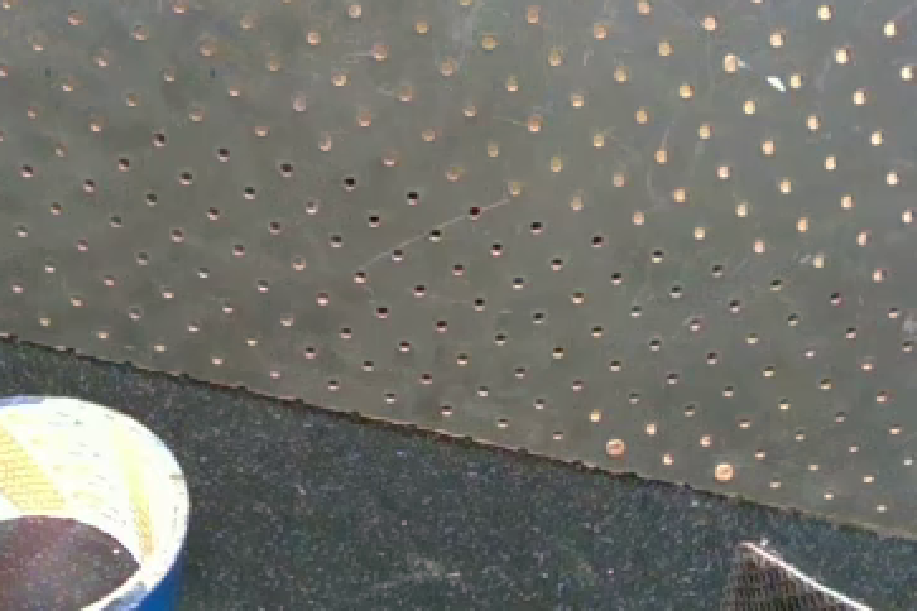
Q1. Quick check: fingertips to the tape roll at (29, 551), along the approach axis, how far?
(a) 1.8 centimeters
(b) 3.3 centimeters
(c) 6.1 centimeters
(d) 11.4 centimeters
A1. d

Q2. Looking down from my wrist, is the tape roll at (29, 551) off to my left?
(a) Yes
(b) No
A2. a

